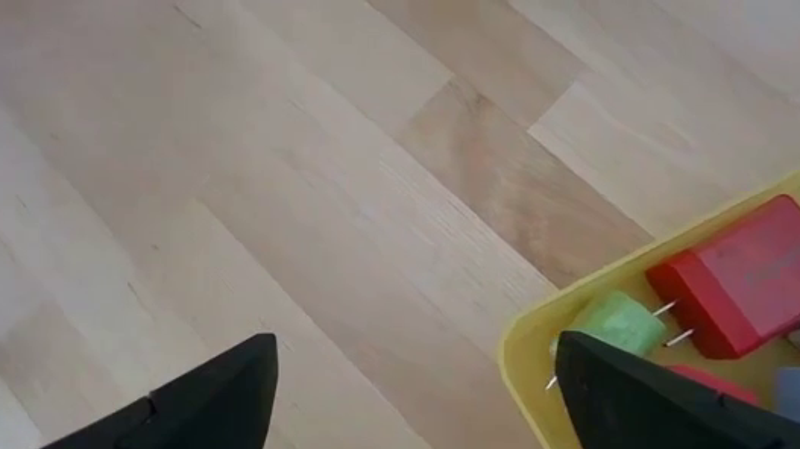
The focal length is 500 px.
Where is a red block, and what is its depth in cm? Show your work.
Location: (758, 276)
Edge pixels: (725, 228), (784, 332)
Span in the image = √((784 - 725)² + (332 - 228)²) = 120 px
True span ≈ 4.5 cm
Distance from the camera = focal length × true span / span in the image = 500 × 4.5 / 120 = 18.8 cm
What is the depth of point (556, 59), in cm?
24.7
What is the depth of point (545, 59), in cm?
24.8
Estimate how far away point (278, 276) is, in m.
0.247
